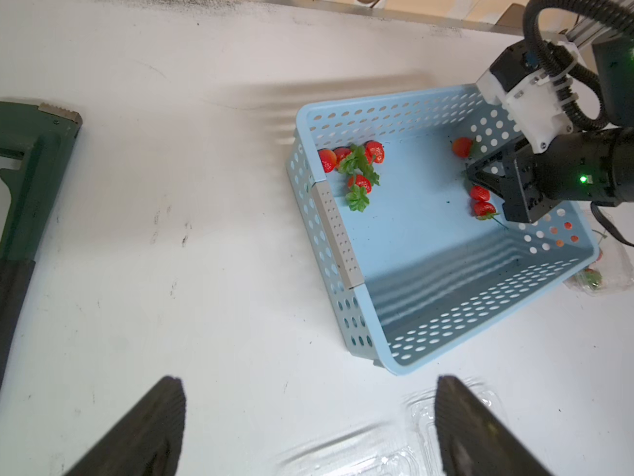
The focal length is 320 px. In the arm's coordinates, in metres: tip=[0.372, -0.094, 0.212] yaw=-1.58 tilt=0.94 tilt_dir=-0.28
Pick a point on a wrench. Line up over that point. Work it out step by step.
Wrench: at (12, 241)
Going straight down, the gripper lands at: (225, 374)
Error right in the image ≈ -0.160 m
Error up in the image ≈ 0.083 m
Image right, in the arm's axes = (cos(yaw), sin(yaw)) = (cos(-1.58), sin(-1.58)) = (-0.009, -1.000)
Image up, in the arm's axes = (-sin(yaw), cos(yaw)) = (1.000, -0.009)
Move = error right × image right + error up × image up = -0.160 × (-0.009, -1.000) + 0.083 × (1.000, -0.009) = (0.084, 0.159) m
Target = tip + move = (0.372, -0.094) + (0.084, 0.159) = (0.456, 0.065) m
Distance to move = √(0.084² + 0.159²) = 0.180 m
Lined up before moving (within 0.02 m)? 0.180 ≥ 0.02, so no
